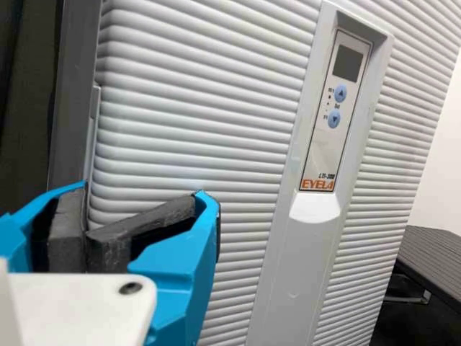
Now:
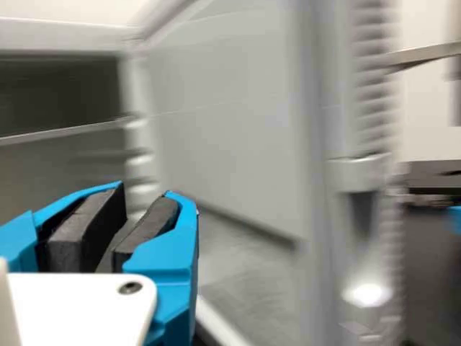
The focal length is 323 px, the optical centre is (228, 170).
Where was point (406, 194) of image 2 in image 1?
out of view
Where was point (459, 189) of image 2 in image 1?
out of view
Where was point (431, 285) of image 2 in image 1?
out of view
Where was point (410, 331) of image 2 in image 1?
out of view
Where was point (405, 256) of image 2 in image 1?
out of view
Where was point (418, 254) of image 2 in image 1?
out of view
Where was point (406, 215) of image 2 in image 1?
out of view
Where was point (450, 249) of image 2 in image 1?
out of view
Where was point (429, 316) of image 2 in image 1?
out of view
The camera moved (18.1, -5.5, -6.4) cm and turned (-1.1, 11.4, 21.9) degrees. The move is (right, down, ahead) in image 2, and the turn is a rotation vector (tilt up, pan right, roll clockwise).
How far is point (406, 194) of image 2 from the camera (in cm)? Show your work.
Match in image 1: out of view, so can't triangulate
Depth ≈ 52.5 cm
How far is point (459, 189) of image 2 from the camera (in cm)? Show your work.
Match in image 1: out of view, so can't triangulate
Depth ≈ 48.0 cm
